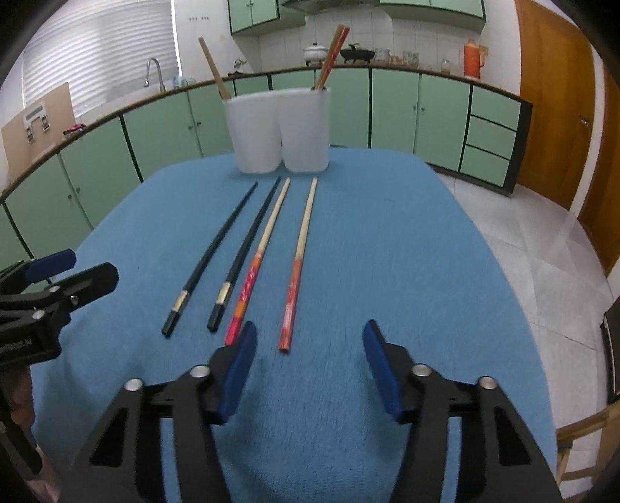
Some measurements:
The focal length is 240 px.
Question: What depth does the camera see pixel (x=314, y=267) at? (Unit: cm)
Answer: Pixel (x=314, y=267) sits about 19.3 centimeters away.

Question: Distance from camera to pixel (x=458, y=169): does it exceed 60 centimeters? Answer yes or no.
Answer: yes

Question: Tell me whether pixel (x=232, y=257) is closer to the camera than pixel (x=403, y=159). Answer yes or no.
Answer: yes

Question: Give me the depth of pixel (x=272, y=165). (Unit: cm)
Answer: I'd say 34.1 centimeters.

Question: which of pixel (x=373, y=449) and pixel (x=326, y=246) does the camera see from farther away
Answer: My answer is pixel (x=326, y=246).

